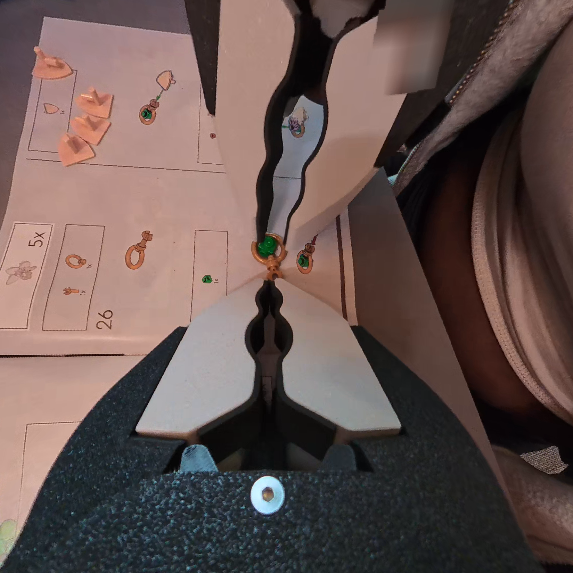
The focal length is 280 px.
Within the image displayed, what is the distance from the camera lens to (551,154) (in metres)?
0.154

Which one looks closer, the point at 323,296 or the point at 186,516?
the point at 186,516

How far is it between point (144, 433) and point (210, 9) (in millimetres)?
127

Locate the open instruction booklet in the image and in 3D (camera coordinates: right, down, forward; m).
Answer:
[122,191], at (-0.088, -0.050, 0.145)

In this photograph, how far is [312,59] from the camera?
0.360 ft

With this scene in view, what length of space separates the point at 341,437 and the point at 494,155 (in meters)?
0.222

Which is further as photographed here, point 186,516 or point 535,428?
point 535,428

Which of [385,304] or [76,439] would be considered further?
[385,304]

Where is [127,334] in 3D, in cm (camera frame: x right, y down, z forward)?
(-7.7, 2.4, 12.7)

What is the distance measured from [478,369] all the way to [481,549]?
19.6cm

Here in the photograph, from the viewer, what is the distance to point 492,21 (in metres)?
0.084

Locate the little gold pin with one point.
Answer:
(273,272)

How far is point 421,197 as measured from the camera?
0.249 meters

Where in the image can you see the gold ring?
(258, 256)

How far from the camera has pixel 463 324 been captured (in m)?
0.209

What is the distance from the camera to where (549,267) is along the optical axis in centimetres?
16.7

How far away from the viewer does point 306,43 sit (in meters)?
0.099

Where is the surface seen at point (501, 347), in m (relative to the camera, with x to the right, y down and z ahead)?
(0.141, 0.042, 0.195)

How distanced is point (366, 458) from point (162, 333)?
106 mm

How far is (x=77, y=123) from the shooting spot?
0.150 metres
